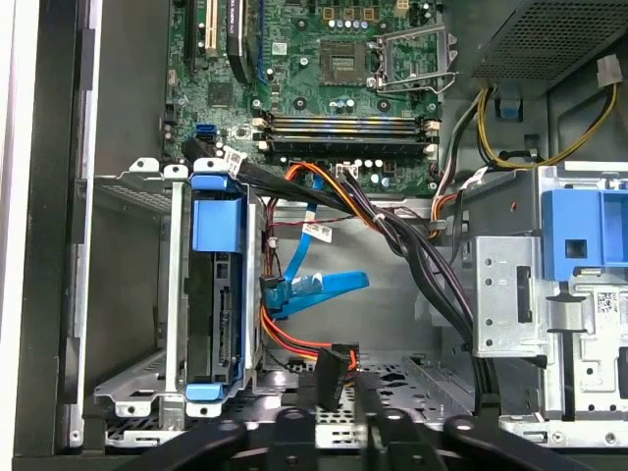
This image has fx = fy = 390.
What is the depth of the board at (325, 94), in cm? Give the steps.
Actual size ≈ 24.2 cm
Endpoints: (168, 87), (438, 100)
Size in the image = √((438 - 168)² + (100 - 87)²) = 270 px
Depth = focal length · actual size / size in the image = 390 · 24.2 / 270 = 35.0 cm
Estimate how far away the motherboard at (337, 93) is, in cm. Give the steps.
Actual size ≈ 24.1 cm
Endpoints: (168, 83), (438, 99)
Size in the image = √((438 - 168)² + (99 - 83)²) = 270 px
Depth = focal length · actual size / size in the image = 390 · 24.1 / 270 = 34.8 cm
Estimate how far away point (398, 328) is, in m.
0.354
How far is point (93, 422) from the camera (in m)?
0.181
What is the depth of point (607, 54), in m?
0.277
